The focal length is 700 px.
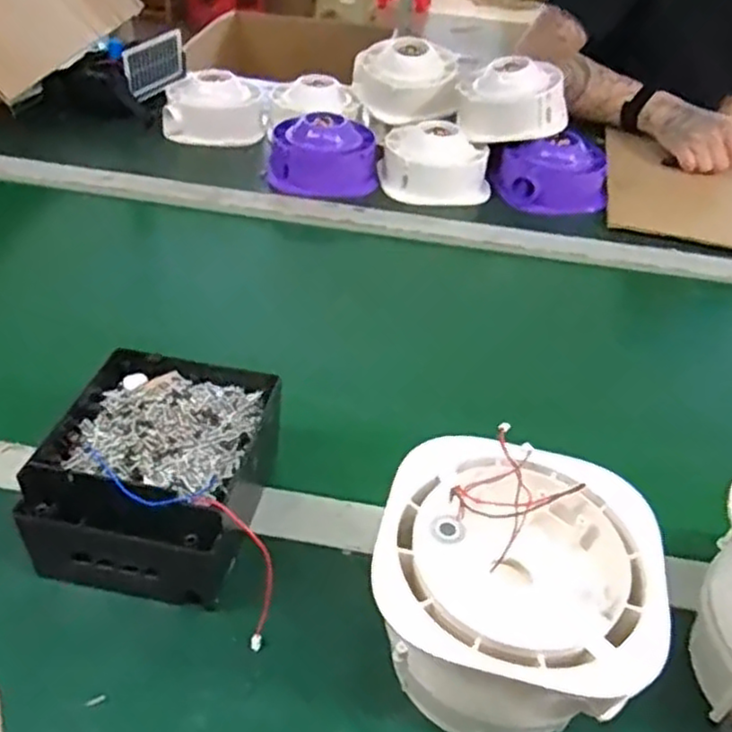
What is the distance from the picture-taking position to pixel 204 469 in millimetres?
419

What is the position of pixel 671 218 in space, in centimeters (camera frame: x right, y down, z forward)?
(38.1, -18.4, 87.6)

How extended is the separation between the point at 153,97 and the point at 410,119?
37.4cm

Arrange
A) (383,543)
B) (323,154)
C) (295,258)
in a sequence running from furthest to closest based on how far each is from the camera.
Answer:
(295,258) > (323,154) > (383,543)

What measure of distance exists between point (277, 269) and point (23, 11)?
475 millimetres

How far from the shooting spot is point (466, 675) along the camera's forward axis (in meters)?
0.308

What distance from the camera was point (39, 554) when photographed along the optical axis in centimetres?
40.3

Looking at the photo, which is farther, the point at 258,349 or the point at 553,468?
the point at 258,349

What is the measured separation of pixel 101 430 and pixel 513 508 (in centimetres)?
25.6

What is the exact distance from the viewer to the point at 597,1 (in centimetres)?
120.6

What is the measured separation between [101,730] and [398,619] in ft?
0.572

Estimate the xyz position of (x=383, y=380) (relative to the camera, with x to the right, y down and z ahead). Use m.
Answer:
(0.029, 0.025, 1.168)

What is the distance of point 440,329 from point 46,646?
86.2 centimetres

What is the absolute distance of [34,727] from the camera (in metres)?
0.359

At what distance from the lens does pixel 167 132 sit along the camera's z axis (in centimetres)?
94.0

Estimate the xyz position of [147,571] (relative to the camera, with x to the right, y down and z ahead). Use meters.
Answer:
(-0.129, 0.122, 0.416)

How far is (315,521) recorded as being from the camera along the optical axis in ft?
1.535

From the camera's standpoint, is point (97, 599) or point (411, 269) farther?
point (411, 269)

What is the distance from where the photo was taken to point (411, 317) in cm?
113.5

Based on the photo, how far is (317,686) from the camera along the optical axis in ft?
1.253

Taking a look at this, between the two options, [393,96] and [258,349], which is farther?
[258,349]

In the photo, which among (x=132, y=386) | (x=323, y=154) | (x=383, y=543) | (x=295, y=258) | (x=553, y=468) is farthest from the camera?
(x=295, y=258)

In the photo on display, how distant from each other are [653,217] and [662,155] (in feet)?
0.594
